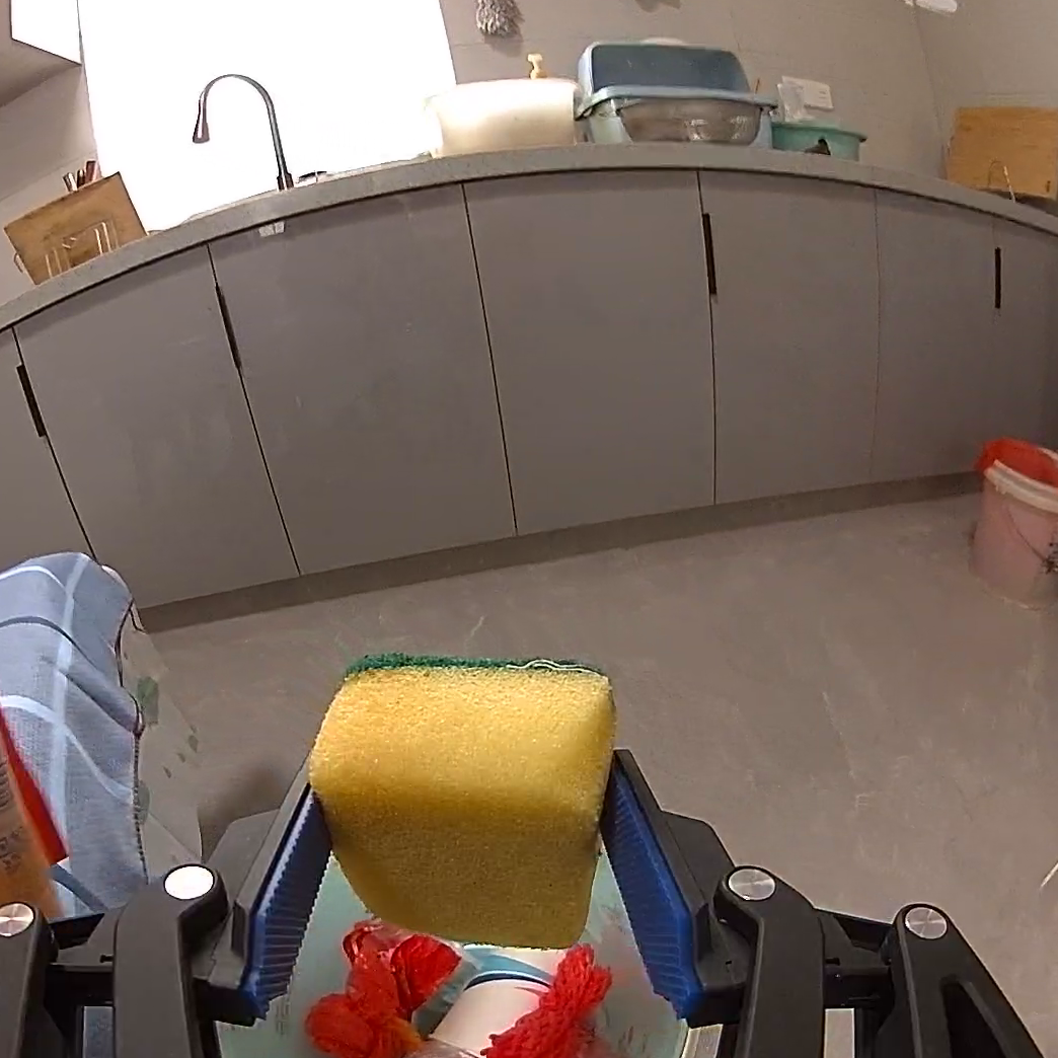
Could a parallel gripper set to 3.5 inches close around the yellow sponge at pixel (459,778)? True or false?
True
